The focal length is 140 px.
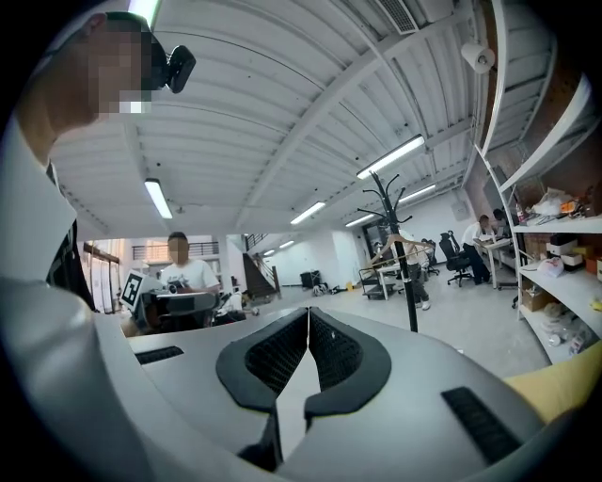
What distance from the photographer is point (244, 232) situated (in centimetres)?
411.2

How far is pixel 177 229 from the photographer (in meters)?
3.166

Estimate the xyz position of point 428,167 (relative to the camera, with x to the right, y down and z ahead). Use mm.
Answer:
(3121, -1868, 2717)

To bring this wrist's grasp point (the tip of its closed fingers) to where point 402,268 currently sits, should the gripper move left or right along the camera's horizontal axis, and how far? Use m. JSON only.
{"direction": "right", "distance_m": 0.611}

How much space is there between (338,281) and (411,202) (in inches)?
161.39

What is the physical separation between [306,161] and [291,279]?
4.774 m

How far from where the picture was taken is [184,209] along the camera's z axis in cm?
211.9

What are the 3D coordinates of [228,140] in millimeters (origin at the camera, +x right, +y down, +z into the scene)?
(-1010, -1279, 1467)

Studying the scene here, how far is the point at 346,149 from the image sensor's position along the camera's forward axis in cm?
204.5

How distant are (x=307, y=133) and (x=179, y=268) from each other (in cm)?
190.1

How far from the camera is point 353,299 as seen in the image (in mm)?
3685

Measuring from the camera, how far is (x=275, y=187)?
278.0 centimetres

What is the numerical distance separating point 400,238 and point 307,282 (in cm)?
509.6

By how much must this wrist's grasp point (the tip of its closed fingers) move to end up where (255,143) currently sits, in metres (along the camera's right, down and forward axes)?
(-0.684, -1.355, 1.529)

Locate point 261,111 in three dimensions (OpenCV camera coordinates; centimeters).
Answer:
(-50.4, -142.3, 120.9)

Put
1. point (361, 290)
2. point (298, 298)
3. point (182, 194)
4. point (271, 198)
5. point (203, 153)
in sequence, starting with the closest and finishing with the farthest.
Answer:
point (203, 153) → point (182, 194) → point (271, 198) → point (361, 290) → point (298, 298)

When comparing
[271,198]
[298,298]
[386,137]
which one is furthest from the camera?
[298,298]

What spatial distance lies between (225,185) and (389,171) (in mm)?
3260

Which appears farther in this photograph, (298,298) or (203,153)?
(298,298)

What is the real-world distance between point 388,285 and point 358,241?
2.159 metres

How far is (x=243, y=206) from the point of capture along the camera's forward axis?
3010 millimetres

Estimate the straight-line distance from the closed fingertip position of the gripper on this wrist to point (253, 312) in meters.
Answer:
3.049

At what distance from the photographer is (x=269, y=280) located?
5899mm

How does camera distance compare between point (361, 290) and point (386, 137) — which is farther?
point (361, 290)

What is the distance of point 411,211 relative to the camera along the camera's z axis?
15.444 ft

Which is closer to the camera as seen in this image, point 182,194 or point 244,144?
point 244,144

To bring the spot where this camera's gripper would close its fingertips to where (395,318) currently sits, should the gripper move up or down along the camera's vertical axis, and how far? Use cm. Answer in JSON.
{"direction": "down", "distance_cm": 127.2}
